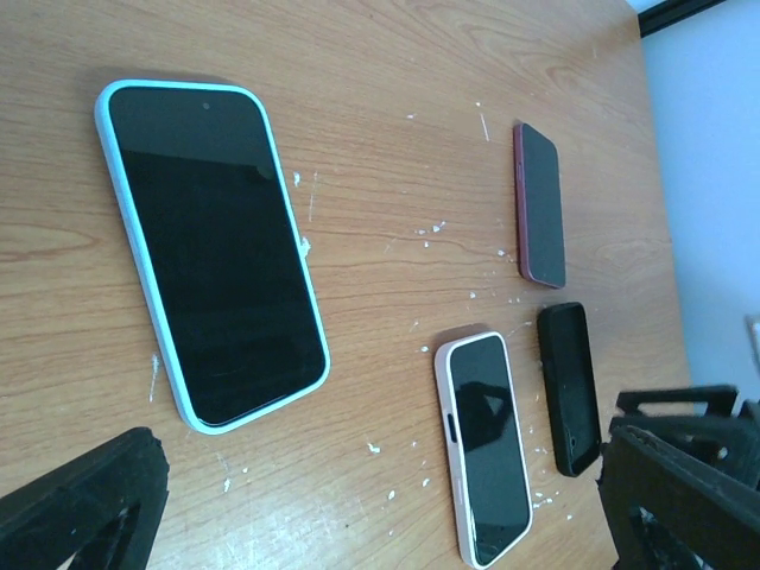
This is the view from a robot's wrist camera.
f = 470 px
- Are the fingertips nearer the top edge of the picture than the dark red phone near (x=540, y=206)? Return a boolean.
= False
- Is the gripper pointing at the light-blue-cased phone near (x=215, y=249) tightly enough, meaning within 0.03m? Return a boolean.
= False
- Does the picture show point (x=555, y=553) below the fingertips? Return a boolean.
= True
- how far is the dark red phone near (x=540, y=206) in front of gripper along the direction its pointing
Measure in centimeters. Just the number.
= 34.3
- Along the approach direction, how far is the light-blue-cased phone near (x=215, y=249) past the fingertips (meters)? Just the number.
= 0.121
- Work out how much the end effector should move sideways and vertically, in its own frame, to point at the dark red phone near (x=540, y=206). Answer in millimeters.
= 144 to the right and 38 down
